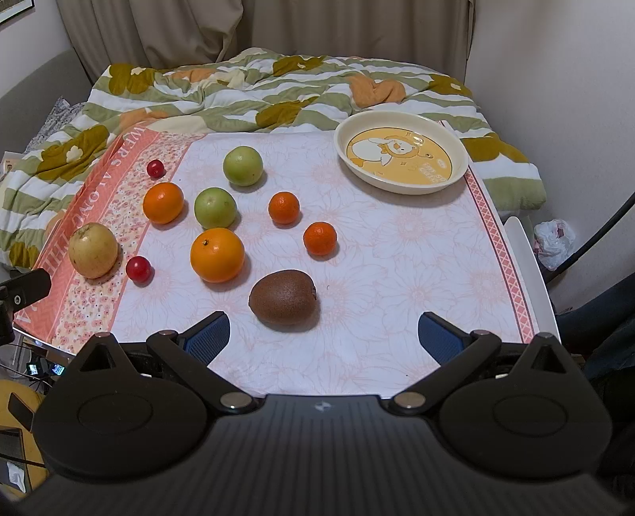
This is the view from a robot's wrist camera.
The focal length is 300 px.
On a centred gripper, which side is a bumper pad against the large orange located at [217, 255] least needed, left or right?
right
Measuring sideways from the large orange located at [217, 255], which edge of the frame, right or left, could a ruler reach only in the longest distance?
right
